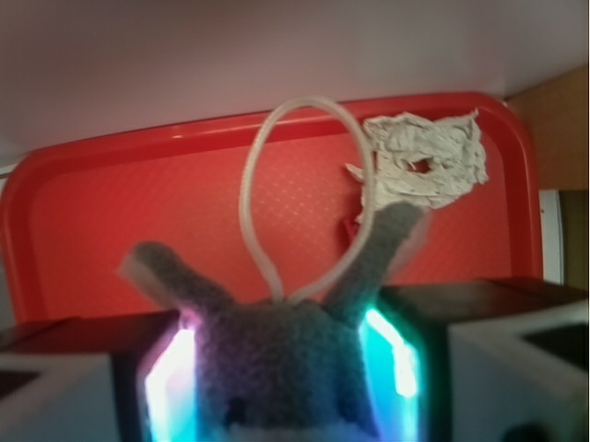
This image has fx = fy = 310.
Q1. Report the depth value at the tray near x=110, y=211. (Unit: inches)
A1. about 8.7 in

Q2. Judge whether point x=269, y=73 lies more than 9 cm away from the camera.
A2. yes

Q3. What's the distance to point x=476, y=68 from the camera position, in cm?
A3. about 17.1 cm

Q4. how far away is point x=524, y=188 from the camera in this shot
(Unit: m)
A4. about 0.213 m

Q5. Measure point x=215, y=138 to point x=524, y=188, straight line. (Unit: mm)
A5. about 228 mm

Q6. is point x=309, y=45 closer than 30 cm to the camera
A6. yes

